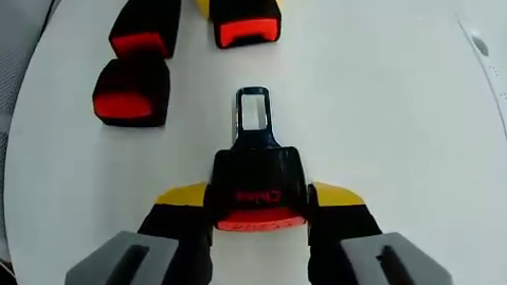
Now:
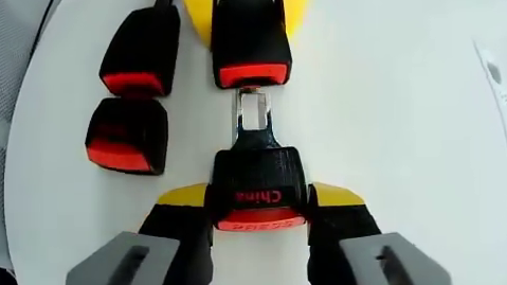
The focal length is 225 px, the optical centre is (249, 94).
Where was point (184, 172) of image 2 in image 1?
[184, 124]
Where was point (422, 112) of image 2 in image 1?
[409, 77]
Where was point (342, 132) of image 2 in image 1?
[331, 89]
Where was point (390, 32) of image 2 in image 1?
[374, 8]
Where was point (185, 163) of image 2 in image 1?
[186, 117]
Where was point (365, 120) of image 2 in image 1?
[353, 79]
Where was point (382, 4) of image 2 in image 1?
out of view
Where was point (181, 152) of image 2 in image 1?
[182, 106]
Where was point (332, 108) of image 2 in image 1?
[321, 68]
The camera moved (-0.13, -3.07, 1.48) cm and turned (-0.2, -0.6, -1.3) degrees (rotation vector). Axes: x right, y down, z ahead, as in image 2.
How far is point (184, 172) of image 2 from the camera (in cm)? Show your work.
Same point in image 1: (184, 124)
Lens distortion: too large to triangulate
Estimated depth: about 13.5 cm
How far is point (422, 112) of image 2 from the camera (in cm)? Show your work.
Same point in image 1: (409, 77)
Lens distortion: too large to triangulate
Estimated depth: about 16.0 cm
